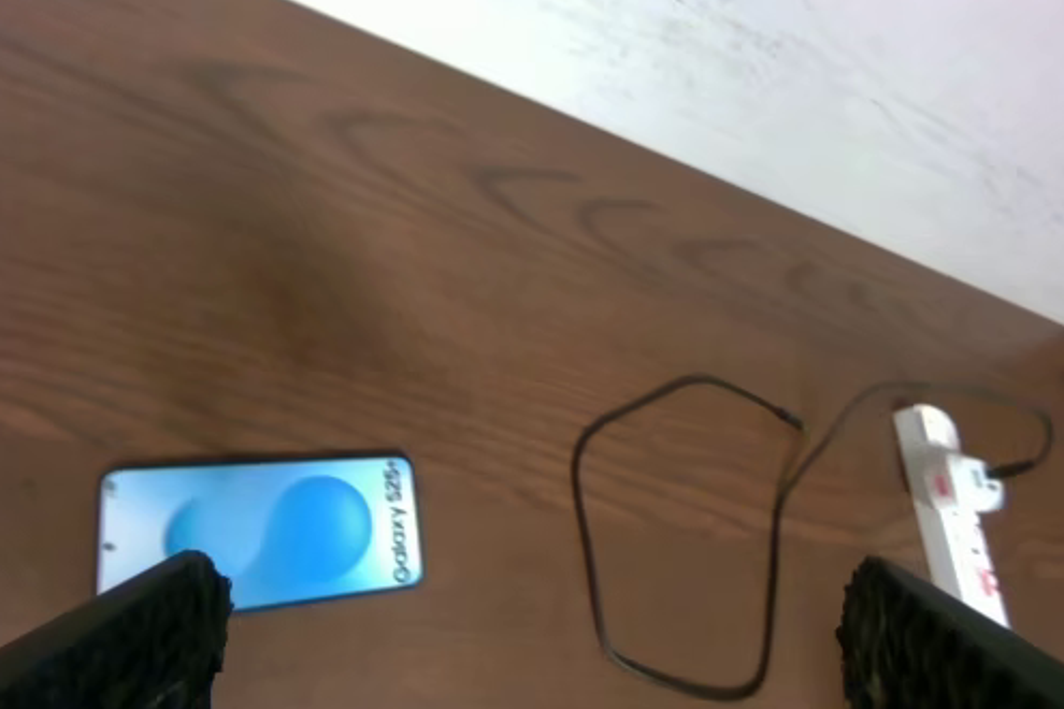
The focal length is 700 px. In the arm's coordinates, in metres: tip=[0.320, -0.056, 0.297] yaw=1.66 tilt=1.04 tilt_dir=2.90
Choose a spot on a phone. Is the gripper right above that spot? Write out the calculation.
Phone: at (304, 525)
Going straight down, the gripper lands at: (219, 682)
Gap right in the image ≈ 0.025 m
Gap up in the image ≈ 0.077 m
Image right, in the arm's axes = (cos(yaw), sin(yaw)) = (cos(1.66), sin(1.66)) = (-0.089, 0.996)
Image up, in the arm's axes = (-sin(yaw), cos(yaw)) = (-0.996, -0.089)
Move = gap right × image right + gap up × image up = 0.025 × (-0.089, 0.996) + 0.077 × (-0.996, -0.089) = (-0.079, 0.018) m
New position = tip + move = (0.320, -0.056) + (-0.079, 0.018) = (0.241, -0.038) m
Distance to move = √((-0.079)² + 0.018²) = 0.081 m
Lined up (within 0.02 m)? 0.081 ≥ 0.02, so no
